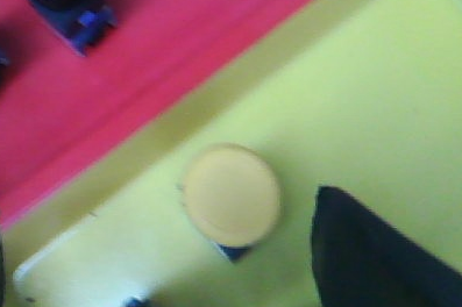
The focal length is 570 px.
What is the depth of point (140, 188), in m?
0.30
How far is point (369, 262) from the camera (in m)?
0.09
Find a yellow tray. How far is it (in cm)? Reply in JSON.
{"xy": [385, 94], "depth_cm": 30.5}
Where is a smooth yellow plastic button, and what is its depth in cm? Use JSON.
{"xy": [231, 187], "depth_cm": 22.1}
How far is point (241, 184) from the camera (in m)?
0.22
